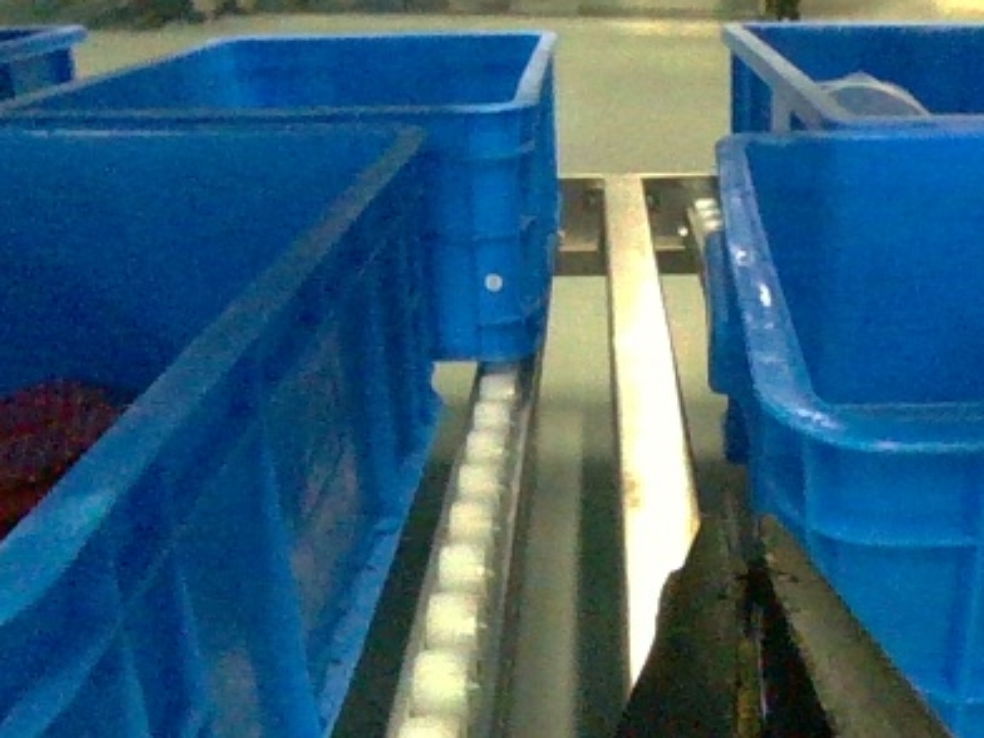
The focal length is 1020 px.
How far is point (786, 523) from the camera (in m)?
0.253
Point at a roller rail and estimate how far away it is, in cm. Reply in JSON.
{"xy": [445, 586], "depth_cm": 43.9}
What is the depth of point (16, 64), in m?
0.848
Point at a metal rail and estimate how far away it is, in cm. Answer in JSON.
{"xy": [646, 385], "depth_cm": 61.7}
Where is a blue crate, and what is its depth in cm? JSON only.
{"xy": [94, 458], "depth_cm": 21.0}
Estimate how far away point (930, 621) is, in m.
0.246
